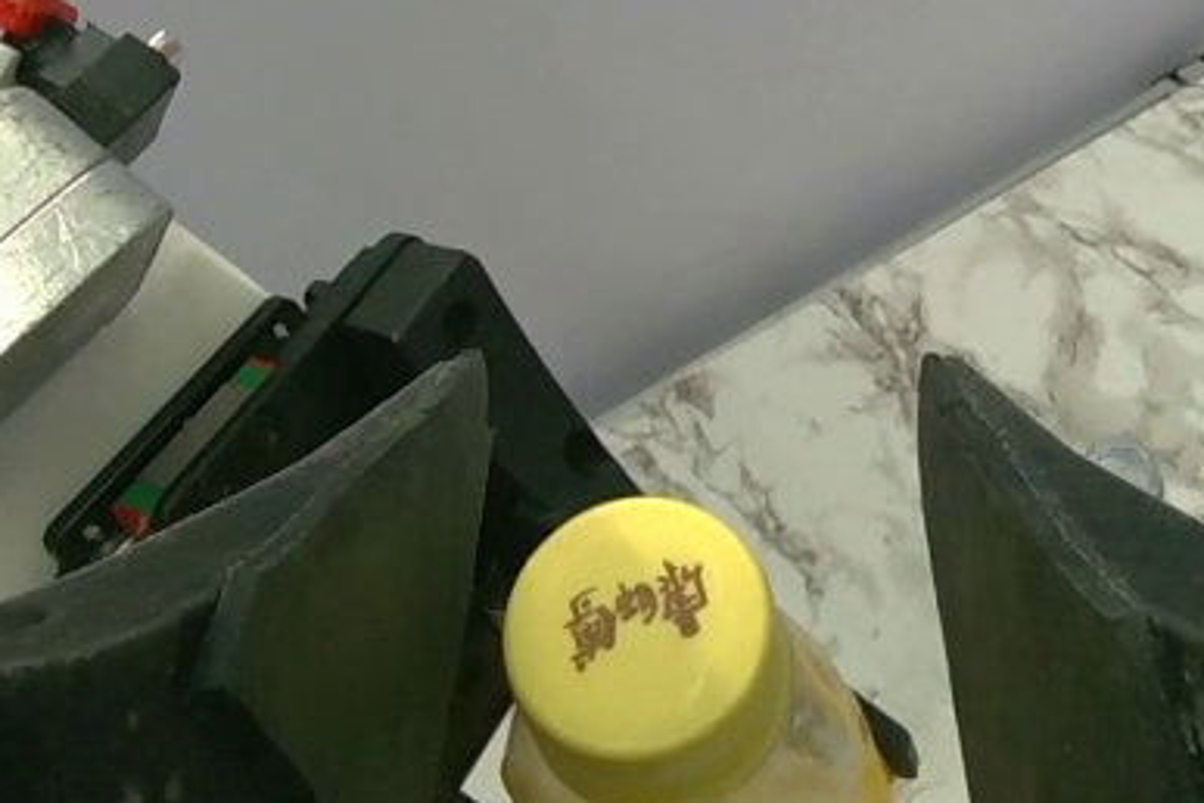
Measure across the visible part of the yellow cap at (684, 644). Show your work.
True span ≈ 2.6 cm
Edge pixels: (517, 702), (776, 613)
Span in pixels = sqrt((776 - 517)^2 + (702 - 613)^2) = 274 px
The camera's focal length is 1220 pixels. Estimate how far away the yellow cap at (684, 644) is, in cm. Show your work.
Depth = focal length * true span / span in pixels = 1220 * 2.6 / 274 = 11.6 cm
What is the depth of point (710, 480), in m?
0.737
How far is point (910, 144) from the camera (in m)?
0.836
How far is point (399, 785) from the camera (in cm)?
11.1
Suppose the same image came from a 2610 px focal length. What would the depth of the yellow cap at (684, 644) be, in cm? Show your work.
Depth = focal length * true span / span in pixels = 2610 * 2.6 / 274 = 24.8 cm
